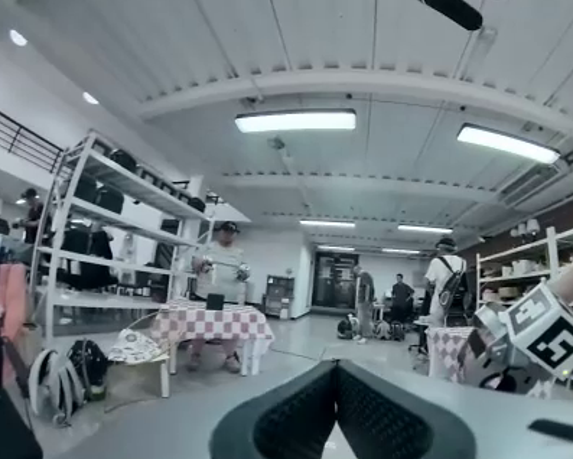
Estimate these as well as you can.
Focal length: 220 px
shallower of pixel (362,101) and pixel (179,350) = Pixel (362,101)
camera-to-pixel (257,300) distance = 585 centimetres
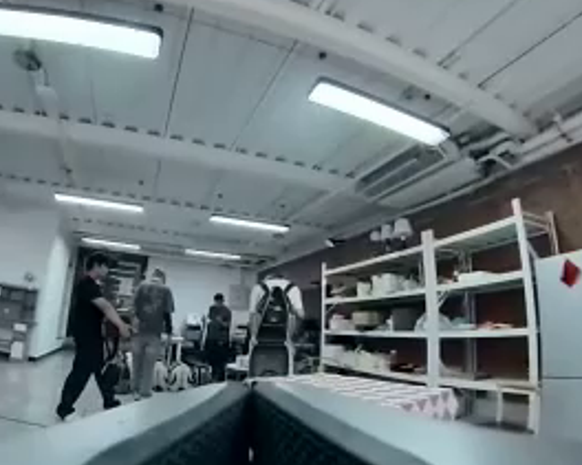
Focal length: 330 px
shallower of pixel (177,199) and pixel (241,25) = Pixel (241,25)
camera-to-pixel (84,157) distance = 348 centimetres
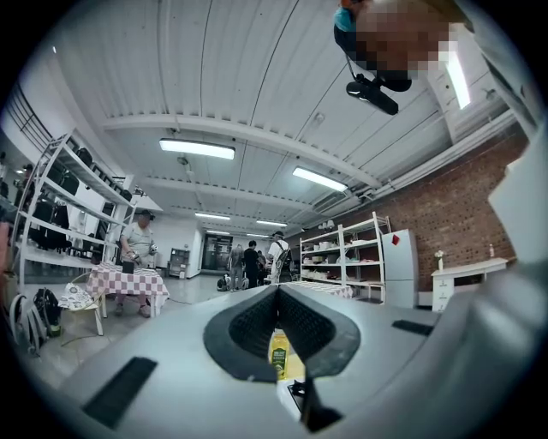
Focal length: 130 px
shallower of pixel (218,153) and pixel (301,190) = Pixel (218,153)
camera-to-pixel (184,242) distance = 468 centimetres
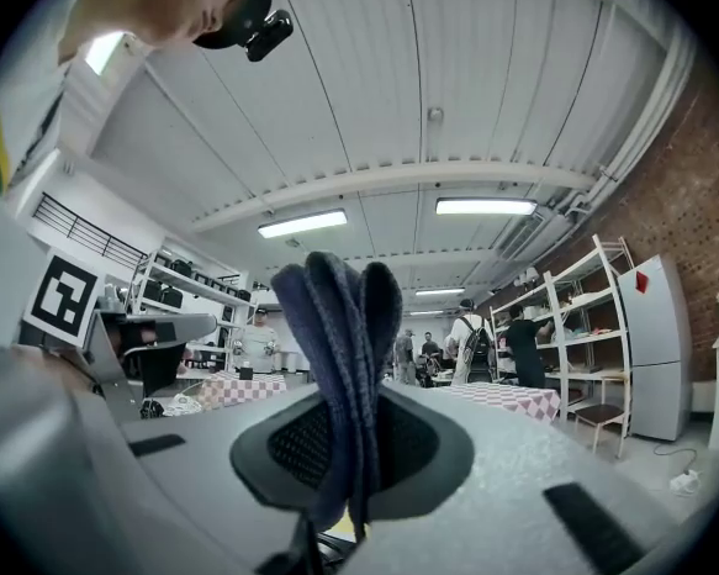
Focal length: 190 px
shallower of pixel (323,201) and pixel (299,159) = Pixel (299,159)
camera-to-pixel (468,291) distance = 458 centimetres
